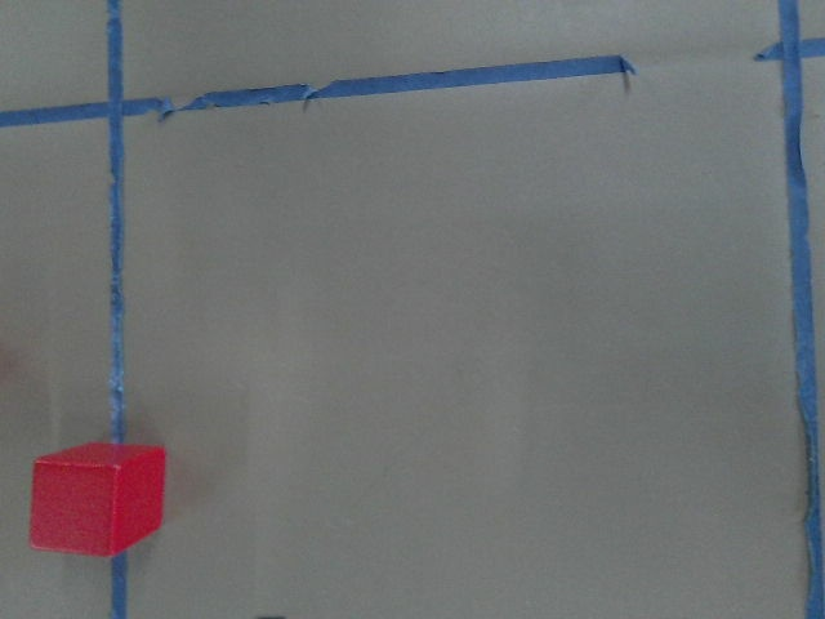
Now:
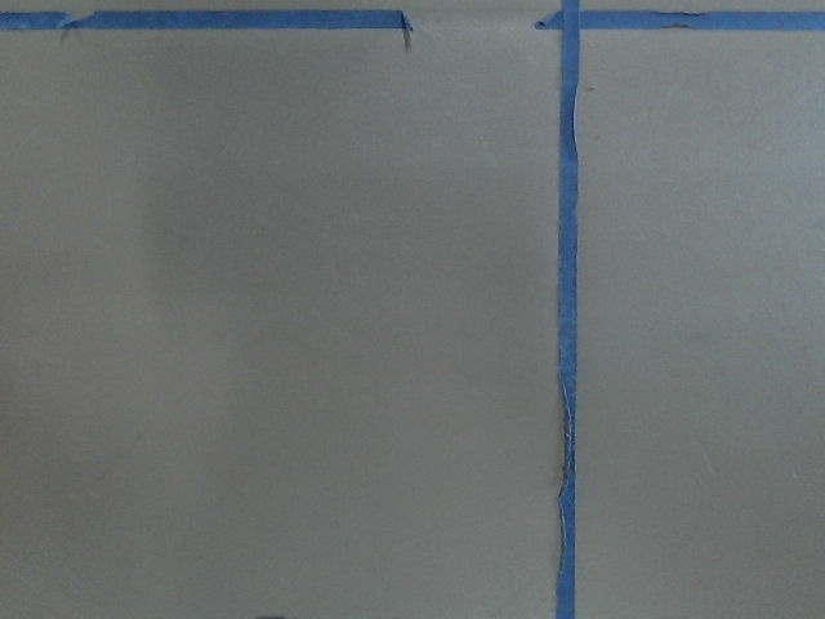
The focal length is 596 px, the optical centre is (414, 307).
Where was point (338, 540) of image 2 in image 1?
[583, 564]
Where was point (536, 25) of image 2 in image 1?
[756, 57]
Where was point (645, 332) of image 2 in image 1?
out of view
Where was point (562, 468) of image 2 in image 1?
[807, 492]
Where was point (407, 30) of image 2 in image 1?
[628, 73]
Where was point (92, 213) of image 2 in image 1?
[339, 263]
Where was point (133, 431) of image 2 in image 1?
[384, 461]
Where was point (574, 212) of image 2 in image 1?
[806, 237]
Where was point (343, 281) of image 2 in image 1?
[575, 316]
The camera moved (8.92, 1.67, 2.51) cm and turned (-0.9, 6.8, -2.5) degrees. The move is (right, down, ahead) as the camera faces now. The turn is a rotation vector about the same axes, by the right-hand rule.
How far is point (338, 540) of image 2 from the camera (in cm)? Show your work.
In image 1: (583, 564)
Lens distortion: small
With the camera's turn undone = (583, 564) rotated by (0.9, -6.8, 2.5) degrees = (497, 552)
Parallax in x = 497 - 338 = 159 px
Pixels from centre = 497 - 414 = 83 px
Depth = (focal length * move right - pixels from centre * move ahead) / parallax = (596 * 8.92 - 83 * 2.51) / 159 = (5316.32 - 208.33) / 159 = 5107.99 / 159 = 32.1 cm
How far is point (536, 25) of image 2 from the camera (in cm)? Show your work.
In image 1: (756, 57)
Lens distortion: small
With the camera's turn undone = (756, 57) rotated by (0.9, -6.8, 2.5) degrees = (679, 74)
Parallax in x = 679 - 536 = 143 px
Pixels from centre = 679 - 414 = 265 px
Depth = (focal length * move right - pixels from centre * move ahead) / parallax = (596 * 8.92 - 265 * 2.51) / 143 = (5316.32 - 665.15) / 143 = 4651.17 / 143 = 32.5 cm
